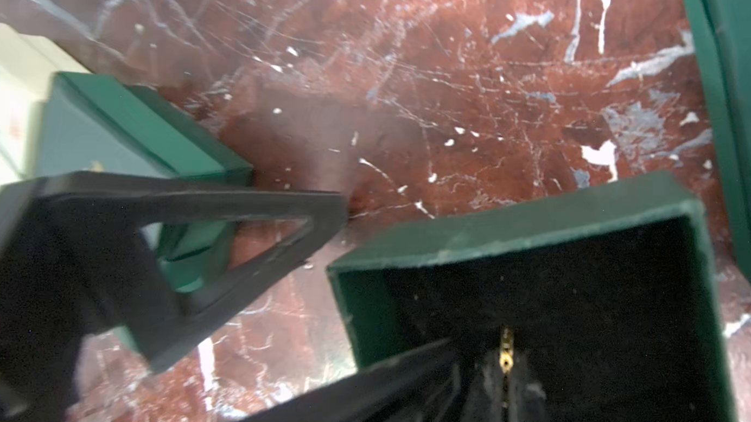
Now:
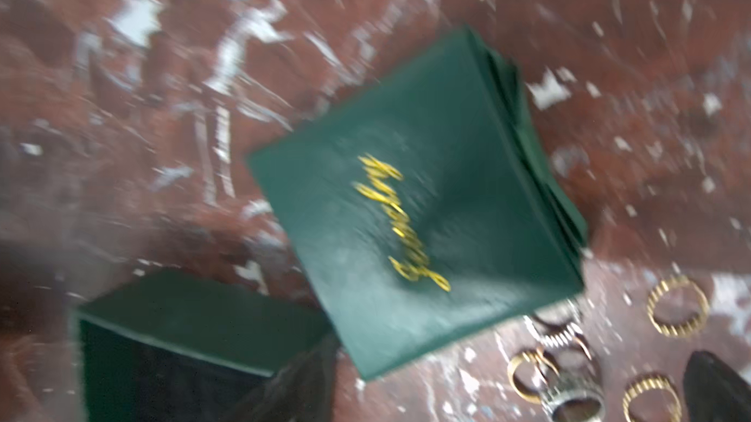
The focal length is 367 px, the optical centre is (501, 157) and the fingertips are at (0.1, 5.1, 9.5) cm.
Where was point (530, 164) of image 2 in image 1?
out of view
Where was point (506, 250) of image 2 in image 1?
out of view
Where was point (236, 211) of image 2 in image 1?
[602, 73]
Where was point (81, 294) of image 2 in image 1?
[373, 162]
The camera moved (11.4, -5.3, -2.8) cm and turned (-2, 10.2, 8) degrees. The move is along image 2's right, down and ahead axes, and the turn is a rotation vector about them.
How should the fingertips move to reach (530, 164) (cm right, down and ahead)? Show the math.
Match in image 1: out of view, so can't triangulate
Depth: about 11.1 cm
Right of the camera = (x - centre x) * depth / focal length = (530 - 501) * 11.1 / 367 = 0.9 cm
Down from the camera = (y - centre y) * depth / focal length = (164 - 157) * 11.1 / 367 = 0.2 cm
From the fingertips = (right, down, depth) - fingertips = (0.9, 0.2, 11.1) - (0.1, 5.1, 9.5) = (0.8, -4.9, 1.6) cm
Would closing now pinch that exact spot? no
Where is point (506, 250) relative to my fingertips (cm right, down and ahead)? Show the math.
Match in image 1: out of view, so can't triangulate
Depth: about 11.3 cm
Right of the camera: about 0.1 cm
Down from the camera: about 2.7 cm
From the fingertips = (right, down, depth) - fingertips = (0.1, 2.7, 11.3) - (0.1, 5.1, 9.5) = (0.0, -2.4, 1.8) cm
Would closing now pinch that exact spot? no
